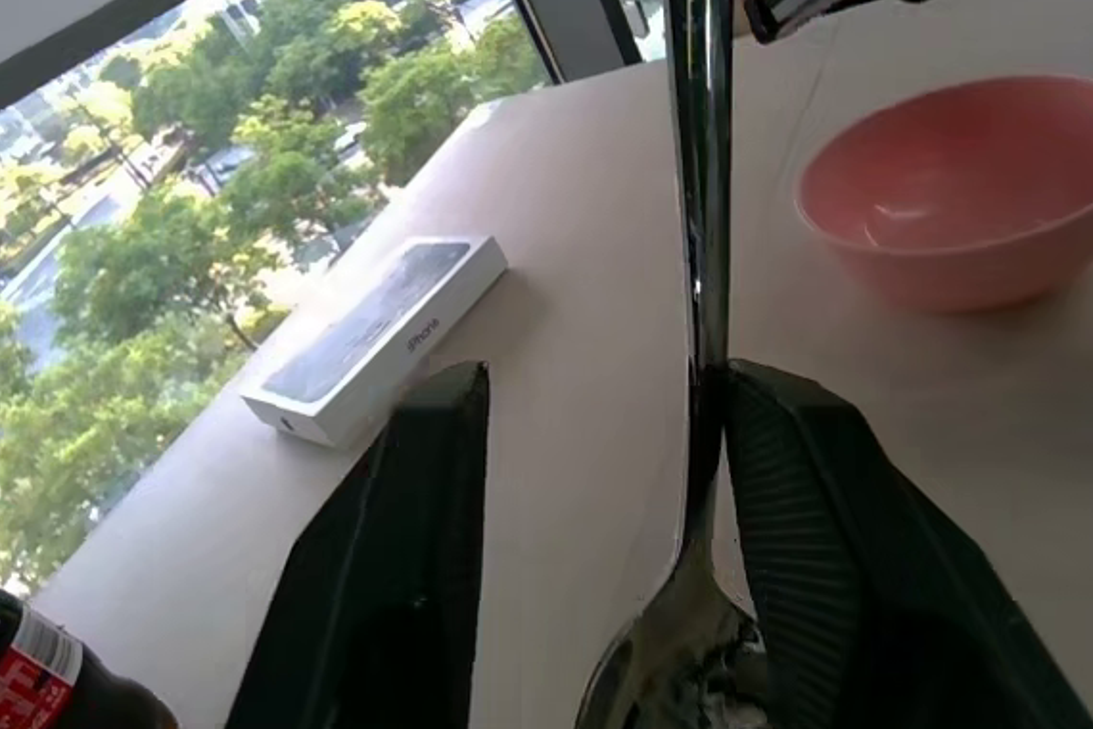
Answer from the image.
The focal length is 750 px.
how long the white box in real life
Tell me briefly. around 182 mm
